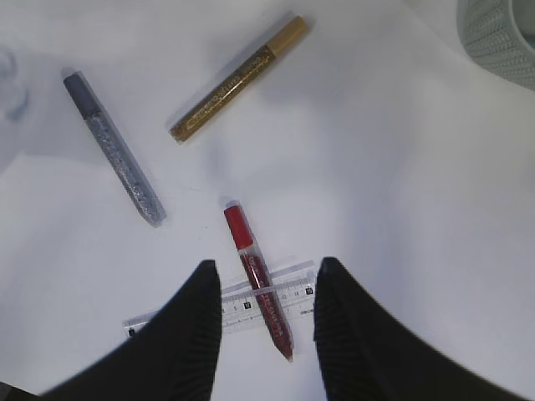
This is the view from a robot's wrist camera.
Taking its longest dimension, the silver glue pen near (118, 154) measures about 5.2 inches.
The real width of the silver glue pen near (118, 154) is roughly 0.7 inches.
